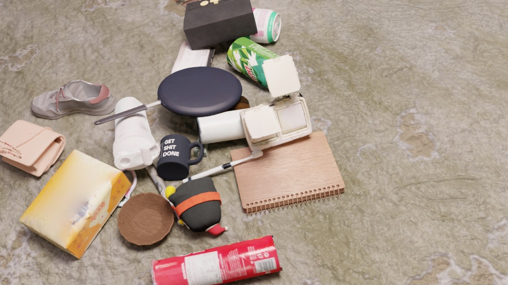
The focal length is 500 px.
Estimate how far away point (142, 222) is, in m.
1.021
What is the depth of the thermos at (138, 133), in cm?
114.6
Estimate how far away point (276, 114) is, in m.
0.976
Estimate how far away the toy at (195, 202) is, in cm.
100.5
